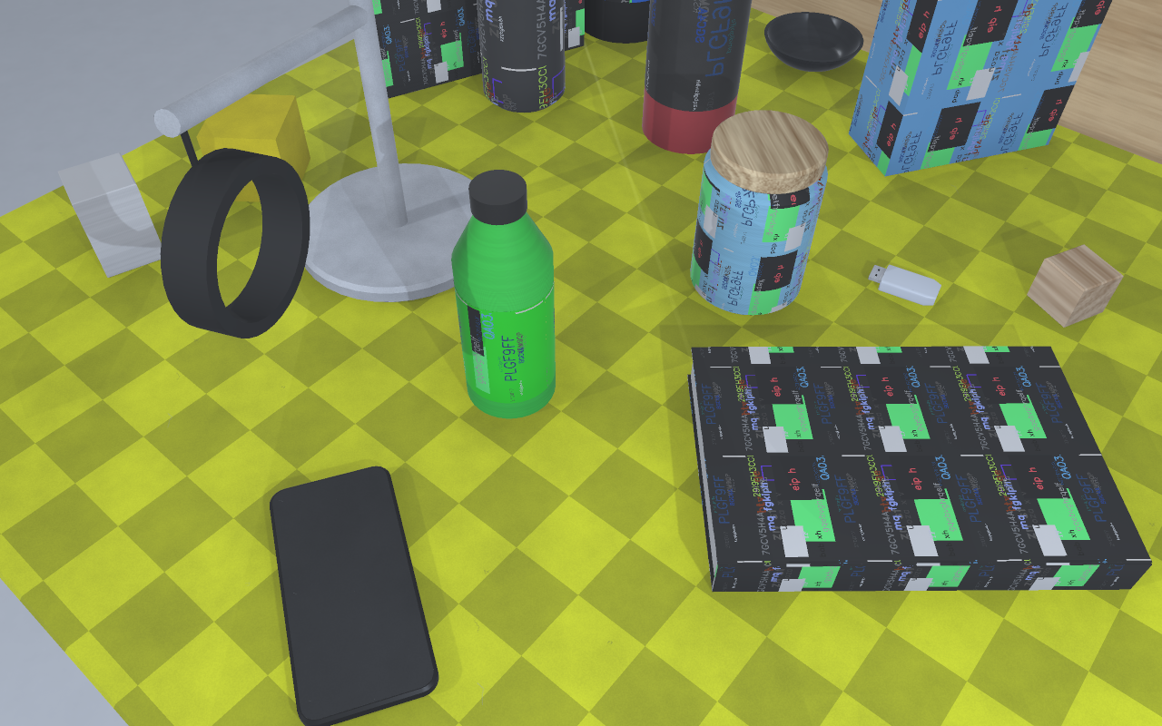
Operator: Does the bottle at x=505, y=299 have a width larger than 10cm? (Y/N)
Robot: N
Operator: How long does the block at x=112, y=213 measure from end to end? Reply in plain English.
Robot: I make the block at x=112, y=213 about 7.6cm.
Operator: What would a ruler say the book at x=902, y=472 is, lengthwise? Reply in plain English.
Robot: Best guess, 22.8cm.
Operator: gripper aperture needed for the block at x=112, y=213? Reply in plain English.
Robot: Best guess: 4.2cm.
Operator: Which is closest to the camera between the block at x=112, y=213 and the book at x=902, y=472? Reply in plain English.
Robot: It's the book.
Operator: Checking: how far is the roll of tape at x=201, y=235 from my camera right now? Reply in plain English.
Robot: Approximately 43.1cm.
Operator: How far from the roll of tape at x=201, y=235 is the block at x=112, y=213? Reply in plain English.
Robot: It comes to 25.7cm.
